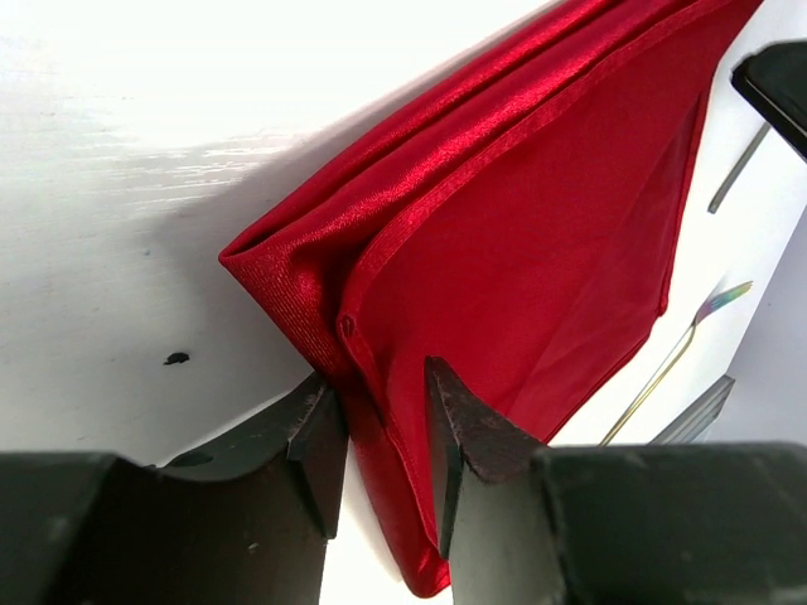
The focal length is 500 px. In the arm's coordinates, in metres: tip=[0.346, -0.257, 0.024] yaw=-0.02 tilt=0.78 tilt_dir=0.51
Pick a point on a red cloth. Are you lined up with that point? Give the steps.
Red cloth: at (492, 233)
Where the gripper would land, going straight down: (385, 361)
Gap right in the picture ≈ 0.049 m
Gap up in the picture ≈ 0.028 m
Picture right, in the arm's axes = (cos(yaw), sin(yaw)) = (cos(-0.02), sin(-0.02)) = (1.000, -0.020)
Picture up, in the arm's axes = (-sin(yaw), cos(yaw)) = (0.020, 1.000)
Move = gap right × picture right + gap up × picture up = 0.049 × (1.000, -0.020) + 0.028 × (0.020, 1.000) = (0.050, 0.027) m
Goal = tip + move = (0.346, -0.257) + (0.050, 0.027) = (0.396, -0.230) m
Distance to move = √(0.050² + 0.027²) = 0.057 m
Lined up (within 0.02 m)? 0.057 ≥ 0.02, so no
